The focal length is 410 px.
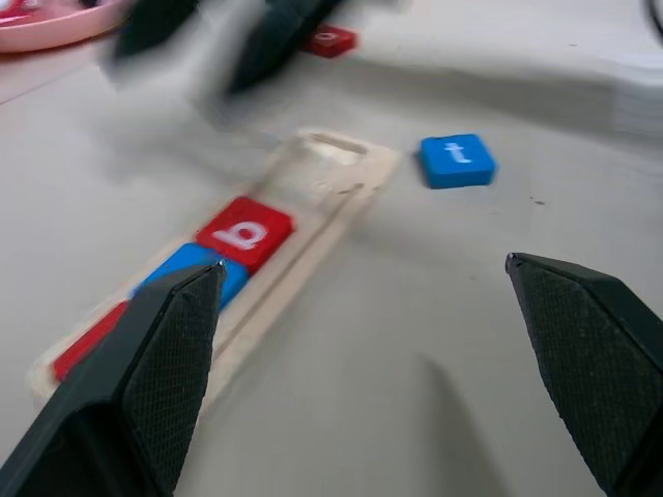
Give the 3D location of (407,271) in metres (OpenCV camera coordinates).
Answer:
(0.029, 0.009, 0.158)

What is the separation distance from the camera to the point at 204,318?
0.294ft

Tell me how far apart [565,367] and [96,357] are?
83mm

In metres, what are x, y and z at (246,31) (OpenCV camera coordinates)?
(-0.027, -0.069, 0.128)

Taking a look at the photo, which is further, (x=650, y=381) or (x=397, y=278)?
(x=397, y=278)

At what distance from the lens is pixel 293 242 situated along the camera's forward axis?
6.59 inches

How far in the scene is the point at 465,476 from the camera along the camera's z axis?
0.107 metres

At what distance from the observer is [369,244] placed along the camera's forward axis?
0.169 metres

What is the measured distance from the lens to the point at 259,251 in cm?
15.6

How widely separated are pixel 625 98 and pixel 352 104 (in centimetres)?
16.7

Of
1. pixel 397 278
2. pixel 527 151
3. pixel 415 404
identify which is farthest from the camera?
pixel 527 151

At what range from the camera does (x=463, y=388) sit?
0.125 m

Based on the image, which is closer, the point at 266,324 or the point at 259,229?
the point at 266,324

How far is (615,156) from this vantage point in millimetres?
207

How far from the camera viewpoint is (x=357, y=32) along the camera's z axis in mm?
322

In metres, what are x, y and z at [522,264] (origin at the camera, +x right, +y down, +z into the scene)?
(0.045, 0.004, 0.096)

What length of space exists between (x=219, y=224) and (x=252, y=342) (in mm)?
54

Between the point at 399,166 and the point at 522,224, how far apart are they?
6.5 centimetres

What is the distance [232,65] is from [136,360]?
10.1cm

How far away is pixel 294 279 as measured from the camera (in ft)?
0.509

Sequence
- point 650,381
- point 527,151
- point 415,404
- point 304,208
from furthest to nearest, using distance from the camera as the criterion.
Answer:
1. point 527,151
2. point 304,208
3. point 415,404
4. point 650,381

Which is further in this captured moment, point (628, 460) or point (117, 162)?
point (117, 162)

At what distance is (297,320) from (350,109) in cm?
14.9
